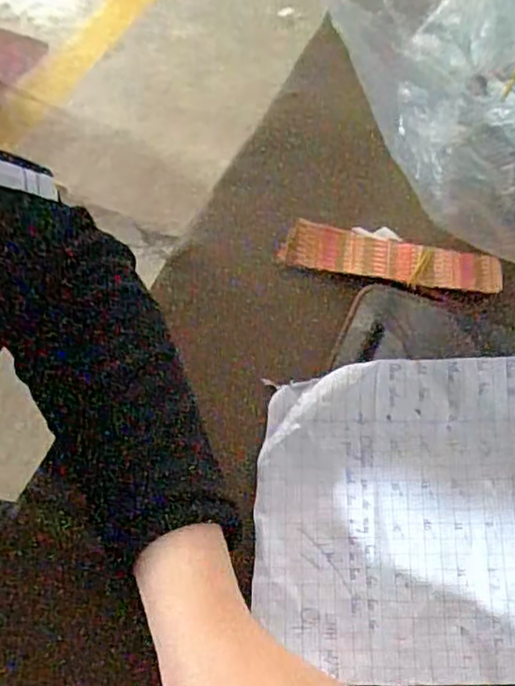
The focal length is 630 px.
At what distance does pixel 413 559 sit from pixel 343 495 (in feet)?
0.162

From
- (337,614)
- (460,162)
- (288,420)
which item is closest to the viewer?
(337,614)

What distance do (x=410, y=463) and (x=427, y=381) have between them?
46 millimetres

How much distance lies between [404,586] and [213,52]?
1496 mm

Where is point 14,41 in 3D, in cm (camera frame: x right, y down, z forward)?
(-49.7, -60.8, 164.8)

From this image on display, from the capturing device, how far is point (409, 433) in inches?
13.17

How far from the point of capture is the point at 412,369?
343mm

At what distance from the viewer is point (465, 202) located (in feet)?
1.314

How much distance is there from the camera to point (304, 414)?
34.3 cm

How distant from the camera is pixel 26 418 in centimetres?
113.6

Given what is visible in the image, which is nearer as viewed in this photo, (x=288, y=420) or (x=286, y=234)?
(x=288, y=420)

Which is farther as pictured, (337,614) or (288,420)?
(288,420)

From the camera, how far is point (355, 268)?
0.407 m

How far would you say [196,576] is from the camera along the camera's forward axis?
0.789 feet

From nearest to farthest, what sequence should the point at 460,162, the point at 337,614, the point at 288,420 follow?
the point at 337,614 → the point at 288,420 → the point at 460,162

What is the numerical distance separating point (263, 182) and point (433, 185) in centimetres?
11.0

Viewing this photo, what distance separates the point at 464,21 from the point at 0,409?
94.1 cm

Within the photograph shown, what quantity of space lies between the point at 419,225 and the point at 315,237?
67mm

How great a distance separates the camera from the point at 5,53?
164.6cm

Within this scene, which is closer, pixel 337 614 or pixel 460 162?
pixel 337 614

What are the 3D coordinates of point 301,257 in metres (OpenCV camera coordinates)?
(0.031, -0.047, 0.413)

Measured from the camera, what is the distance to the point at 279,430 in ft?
1.130

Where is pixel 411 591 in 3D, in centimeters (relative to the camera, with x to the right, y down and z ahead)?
(7.7, 12.4, 29.1)
